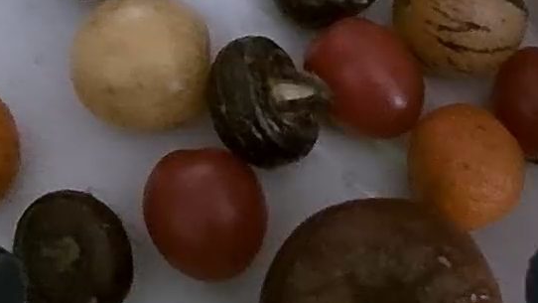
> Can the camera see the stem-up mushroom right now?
yes
